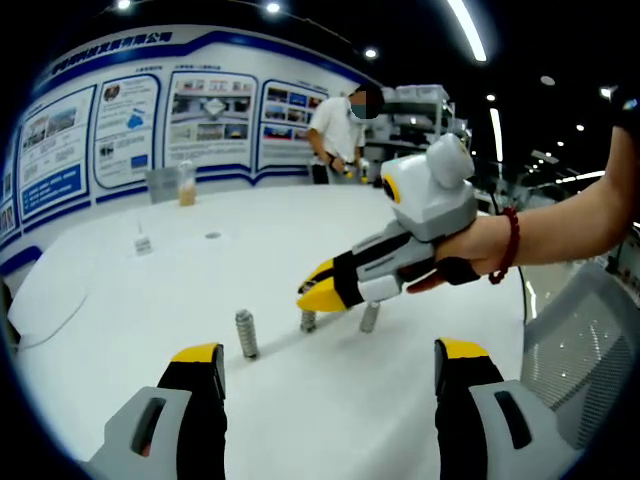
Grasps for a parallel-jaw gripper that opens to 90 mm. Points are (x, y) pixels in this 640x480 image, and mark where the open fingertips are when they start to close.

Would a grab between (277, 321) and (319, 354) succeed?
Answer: No

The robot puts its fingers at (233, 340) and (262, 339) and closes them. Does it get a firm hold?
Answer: Yes

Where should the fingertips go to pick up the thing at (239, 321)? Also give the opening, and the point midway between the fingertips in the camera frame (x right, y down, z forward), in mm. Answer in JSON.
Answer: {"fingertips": [[228, 350], [265, 325]], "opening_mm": 46, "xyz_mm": [-70, 84, 170]}

